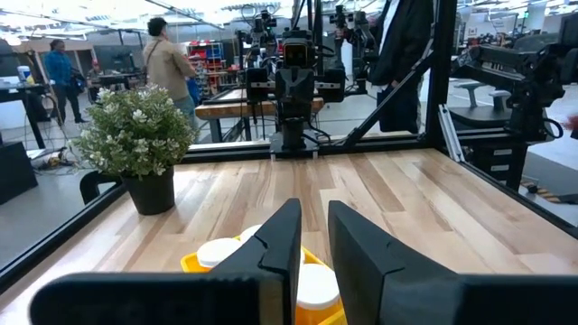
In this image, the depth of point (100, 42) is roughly 403.4 cm.
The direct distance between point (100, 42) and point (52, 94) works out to 99.1 cm.
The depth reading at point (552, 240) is 36.8 cm.
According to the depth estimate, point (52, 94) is 357.6 cm from the camera.
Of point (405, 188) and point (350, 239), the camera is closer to point (350, 239).
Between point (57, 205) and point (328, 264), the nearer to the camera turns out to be point (328, 264).
